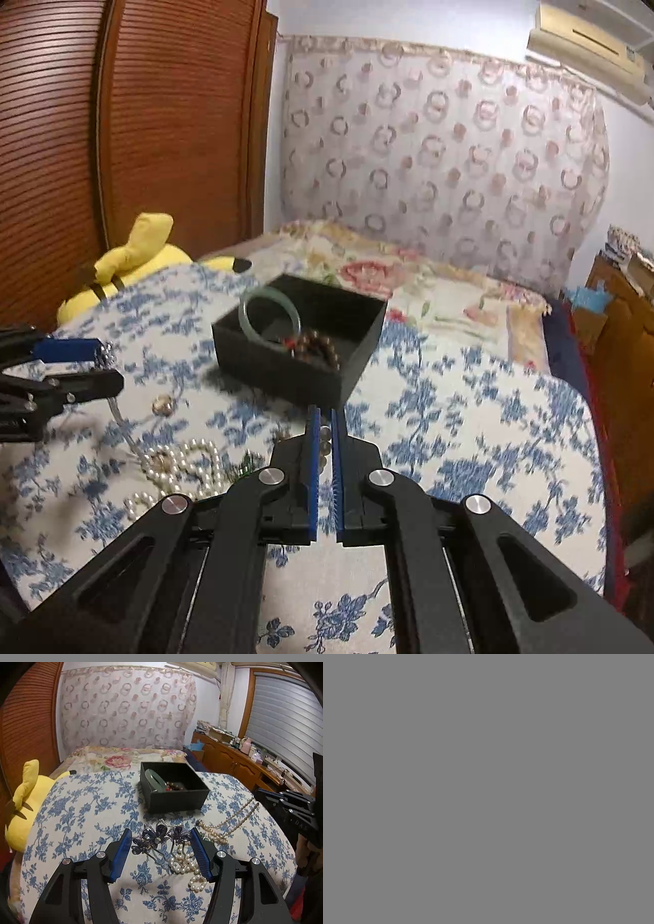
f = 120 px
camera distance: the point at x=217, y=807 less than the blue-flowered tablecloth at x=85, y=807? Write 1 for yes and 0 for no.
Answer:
0
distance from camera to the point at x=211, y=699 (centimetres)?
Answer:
164.7
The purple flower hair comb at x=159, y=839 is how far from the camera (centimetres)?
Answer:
12.0
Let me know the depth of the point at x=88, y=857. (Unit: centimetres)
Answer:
15.5
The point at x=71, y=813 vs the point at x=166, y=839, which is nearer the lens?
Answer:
point at x=166, y=839
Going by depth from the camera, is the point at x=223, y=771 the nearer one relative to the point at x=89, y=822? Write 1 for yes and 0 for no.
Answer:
0
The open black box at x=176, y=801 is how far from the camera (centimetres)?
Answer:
24.2
